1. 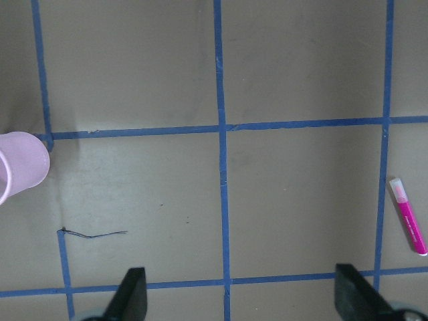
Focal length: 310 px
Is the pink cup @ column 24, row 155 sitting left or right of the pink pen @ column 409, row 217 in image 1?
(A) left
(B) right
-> A
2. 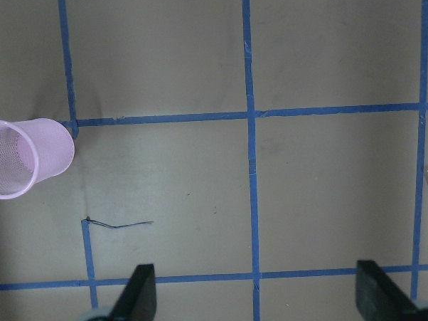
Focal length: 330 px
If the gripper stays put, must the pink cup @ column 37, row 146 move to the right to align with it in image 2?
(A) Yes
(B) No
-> A
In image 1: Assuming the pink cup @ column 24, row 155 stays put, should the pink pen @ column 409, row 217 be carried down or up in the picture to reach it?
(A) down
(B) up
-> B
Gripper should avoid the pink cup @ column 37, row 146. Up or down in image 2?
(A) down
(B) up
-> A
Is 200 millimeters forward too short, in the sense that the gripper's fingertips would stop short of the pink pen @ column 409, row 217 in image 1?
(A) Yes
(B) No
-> A
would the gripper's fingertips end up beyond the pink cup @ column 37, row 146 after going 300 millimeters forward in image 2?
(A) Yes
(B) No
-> A
